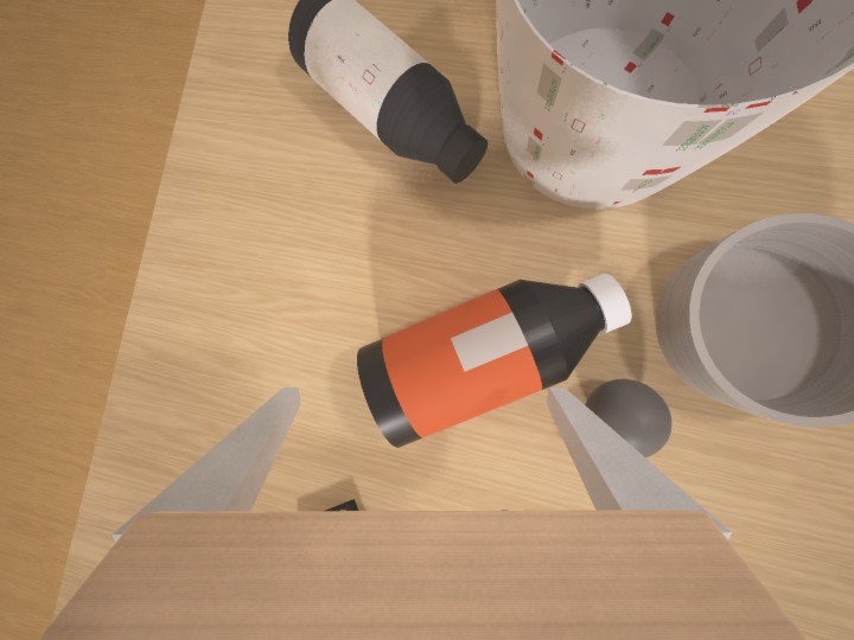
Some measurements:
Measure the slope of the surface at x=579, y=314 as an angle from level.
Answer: 32°
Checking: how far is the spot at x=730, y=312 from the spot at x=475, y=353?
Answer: 6.3 inches
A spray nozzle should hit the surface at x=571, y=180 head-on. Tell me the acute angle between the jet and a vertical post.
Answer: 83°
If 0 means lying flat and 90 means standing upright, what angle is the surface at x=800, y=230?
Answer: 87°
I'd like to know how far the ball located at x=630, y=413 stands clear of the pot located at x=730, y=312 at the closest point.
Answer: 0.8 inches
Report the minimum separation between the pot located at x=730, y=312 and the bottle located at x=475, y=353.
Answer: 1.0 inches
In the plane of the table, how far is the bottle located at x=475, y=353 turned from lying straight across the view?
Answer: 23°
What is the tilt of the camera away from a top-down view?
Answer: 8°
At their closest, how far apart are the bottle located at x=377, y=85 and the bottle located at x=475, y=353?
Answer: 2.8 inches
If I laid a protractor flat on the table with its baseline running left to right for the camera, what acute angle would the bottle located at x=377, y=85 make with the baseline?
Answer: 45°
